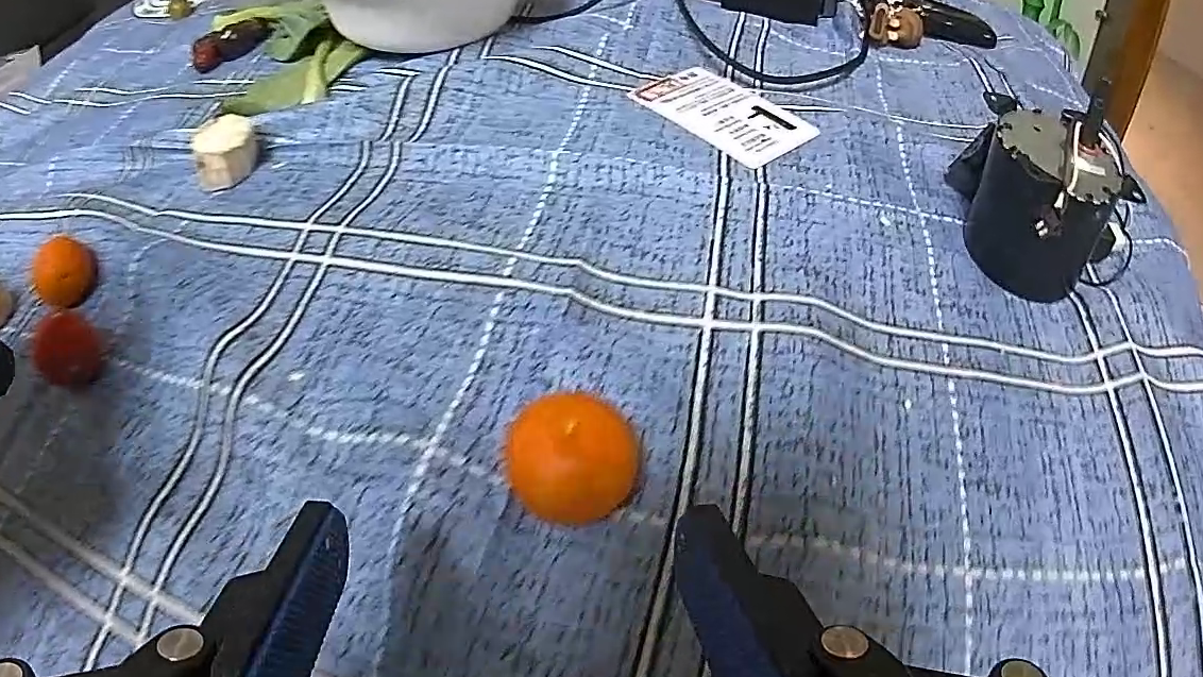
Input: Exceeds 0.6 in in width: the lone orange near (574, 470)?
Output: Yes.
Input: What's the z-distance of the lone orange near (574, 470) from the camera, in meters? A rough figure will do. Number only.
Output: 0.15
